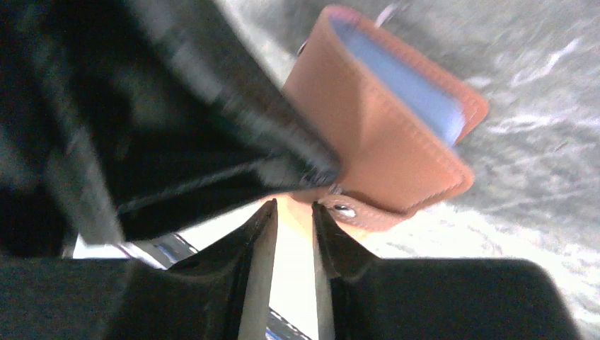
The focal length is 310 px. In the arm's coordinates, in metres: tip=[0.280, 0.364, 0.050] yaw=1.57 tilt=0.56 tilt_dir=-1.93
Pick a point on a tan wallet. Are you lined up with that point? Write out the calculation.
Tan wallet: pixel (405, 173)
Spot straight below the gripper: (326, 168)
Offset right in the image ≈ 0.046 m
Offset up in the image ≈ 0.035 m
Image right, in the arm's axes = (cos(yaw), sin(yaw)) = (cos(1.57), sin(1.57)) = (0.001, 1.000)
Image up, in the arm's axes = (-sin(yaw), cos(yaw)) = (-1.000, 0.001)
Move = offset right × image right + offset up × image up = 0.046 × (0.001, 1.000) + 0.035 × (-1.000, 0.001) = (-0.035, 0.046) m
Target = tip + move = (0.280, 0.364) + (-0.035, 0.046) = (0.245, 0.410) m
Length of the move = √((-0.035)² + 0.046²) = 0.058 m
Lined up (within 0.02 m)? 0.058 ≥ 0.02, so no
